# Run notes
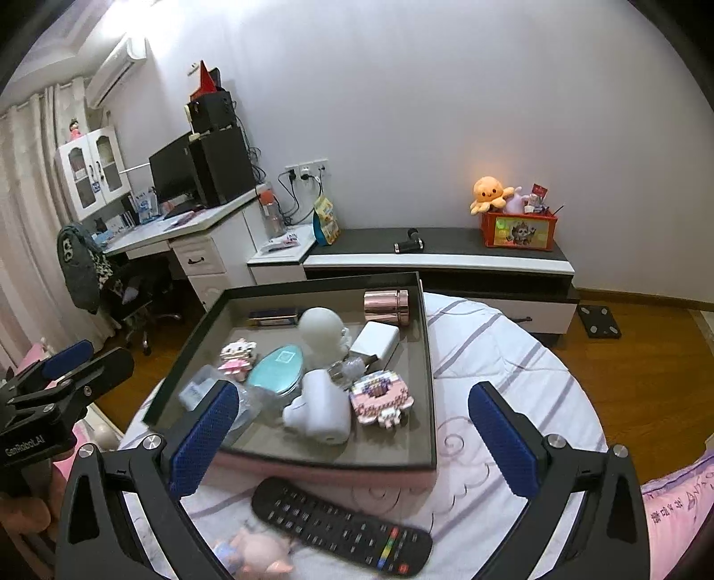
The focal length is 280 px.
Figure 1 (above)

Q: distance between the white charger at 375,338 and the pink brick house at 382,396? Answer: 0.075 m
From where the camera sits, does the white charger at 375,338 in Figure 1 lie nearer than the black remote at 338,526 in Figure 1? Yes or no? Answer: no
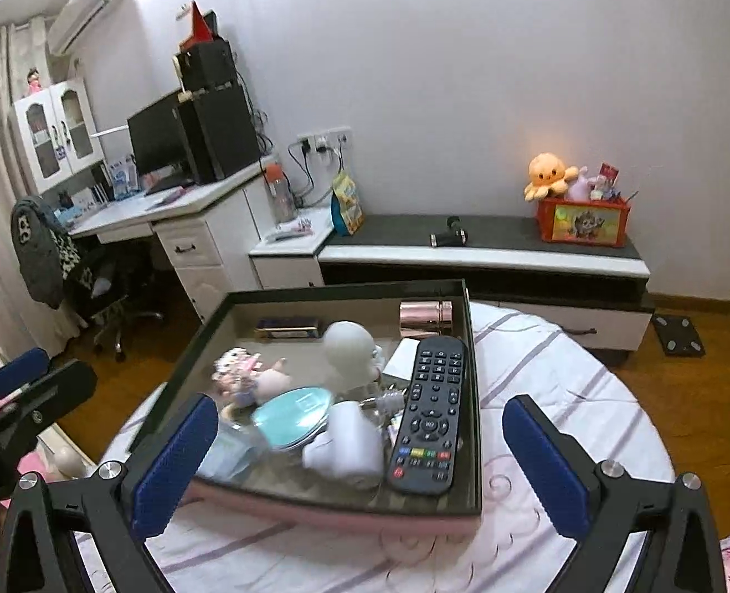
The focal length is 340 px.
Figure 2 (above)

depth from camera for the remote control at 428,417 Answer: 0.230 m
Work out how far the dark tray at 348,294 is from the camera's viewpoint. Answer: 0.364 m
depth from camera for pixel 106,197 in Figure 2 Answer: 1.856 m
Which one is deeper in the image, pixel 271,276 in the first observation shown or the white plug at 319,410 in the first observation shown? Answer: pixel 271,276 in the first observation shown
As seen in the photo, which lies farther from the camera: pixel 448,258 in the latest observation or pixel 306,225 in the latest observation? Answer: pixel 306,225 in the latest observation
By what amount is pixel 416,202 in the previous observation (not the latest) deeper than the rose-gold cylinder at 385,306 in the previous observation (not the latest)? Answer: 0.919 m
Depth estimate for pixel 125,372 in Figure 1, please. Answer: 0.111 m
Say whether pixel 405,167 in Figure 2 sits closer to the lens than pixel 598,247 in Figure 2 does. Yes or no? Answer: no
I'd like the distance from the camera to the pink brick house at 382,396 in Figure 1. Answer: 0.228 m
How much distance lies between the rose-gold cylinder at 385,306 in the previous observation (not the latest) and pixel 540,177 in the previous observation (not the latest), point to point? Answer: 1.210 m
